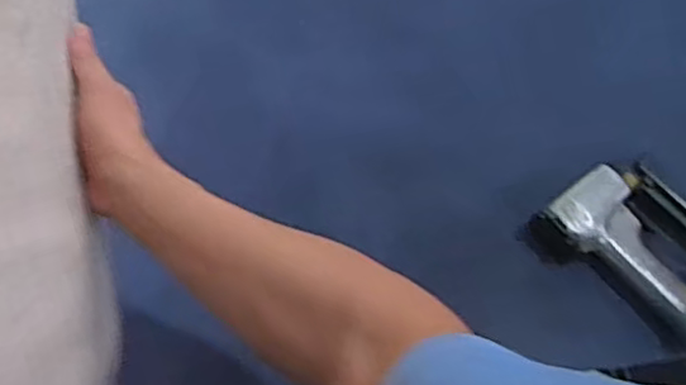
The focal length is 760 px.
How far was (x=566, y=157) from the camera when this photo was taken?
78.1cm

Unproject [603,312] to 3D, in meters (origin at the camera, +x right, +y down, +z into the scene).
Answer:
(0.240, 0.110, 0.746)

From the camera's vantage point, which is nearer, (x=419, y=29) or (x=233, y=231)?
(x=233, y=231)

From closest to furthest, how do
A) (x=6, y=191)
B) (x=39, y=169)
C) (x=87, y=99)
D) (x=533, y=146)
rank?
(x=6, y=191), (x=39, y=169), (x=87, y=99), (x=533, y=146)

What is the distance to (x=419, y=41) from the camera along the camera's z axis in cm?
81.5

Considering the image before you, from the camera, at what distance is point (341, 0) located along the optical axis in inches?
32.63

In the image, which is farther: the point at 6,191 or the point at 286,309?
the point at 286,309

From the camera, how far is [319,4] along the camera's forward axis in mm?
834

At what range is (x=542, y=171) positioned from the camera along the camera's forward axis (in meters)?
0.769

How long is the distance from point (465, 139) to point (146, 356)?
378mm

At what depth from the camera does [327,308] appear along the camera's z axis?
0.485 m

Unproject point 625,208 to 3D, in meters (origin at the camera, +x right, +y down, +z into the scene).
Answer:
(0.264, 0.013, 0.748)

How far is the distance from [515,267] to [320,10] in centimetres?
34.0

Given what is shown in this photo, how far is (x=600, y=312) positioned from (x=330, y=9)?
41.0cm

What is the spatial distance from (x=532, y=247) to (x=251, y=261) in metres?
0.353

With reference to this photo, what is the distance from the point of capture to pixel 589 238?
0.726m

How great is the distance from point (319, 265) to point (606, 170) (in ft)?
1.182

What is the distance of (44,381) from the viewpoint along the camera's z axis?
0.440 meters

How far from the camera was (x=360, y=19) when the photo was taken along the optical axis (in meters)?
0.828

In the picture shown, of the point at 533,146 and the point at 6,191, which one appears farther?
the point at 533,146

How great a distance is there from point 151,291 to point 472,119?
0.365m

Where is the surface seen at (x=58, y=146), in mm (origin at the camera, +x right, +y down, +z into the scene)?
(-198, -32, 515)

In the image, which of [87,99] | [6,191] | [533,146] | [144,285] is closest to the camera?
[6,191]
